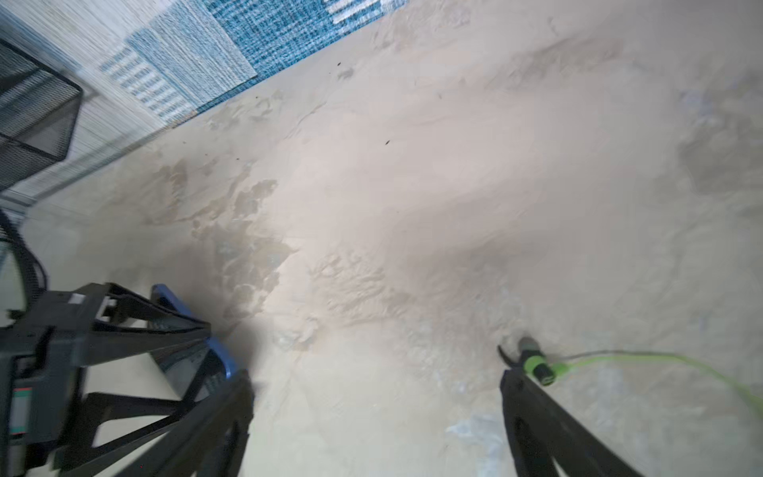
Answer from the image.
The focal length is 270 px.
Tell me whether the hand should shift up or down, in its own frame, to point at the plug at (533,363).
down

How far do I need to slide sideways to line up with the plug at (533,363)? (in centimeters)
9.1 right

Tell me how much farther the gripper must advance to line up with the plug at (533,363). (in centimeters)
4.8

